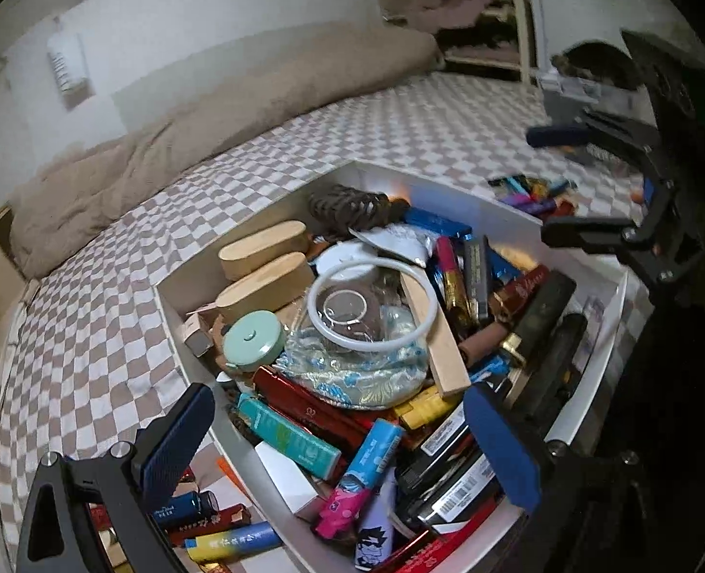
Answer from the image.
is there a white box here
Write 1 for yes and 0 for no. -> 1
